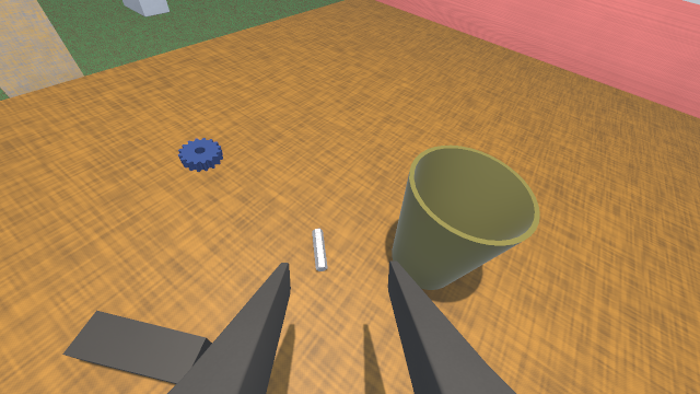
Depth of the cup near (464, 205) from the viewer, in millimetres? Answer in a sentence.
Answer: Relative to the camera, the cup near (464, 205) sits at a depth of 216 mm.
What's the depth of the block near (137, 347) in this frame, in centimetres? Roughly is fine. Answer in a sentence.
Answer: The depth of the block near (137, 347) is 15 cm.
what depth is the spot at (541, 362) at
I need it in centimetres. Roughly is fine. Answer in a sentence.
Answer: Looking through the camera, the spot at (541, 362) is about 19 cm away.
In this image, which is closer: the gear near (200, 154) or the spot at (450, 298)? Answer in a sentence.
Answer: Out of the gear near (200, 154) and the spot at (450, 298), closest to the camera is the spot at (450, 298).
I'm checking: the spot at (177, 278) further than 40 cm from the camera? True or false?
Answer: False
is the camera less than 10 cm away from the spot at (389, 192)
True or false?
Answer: False
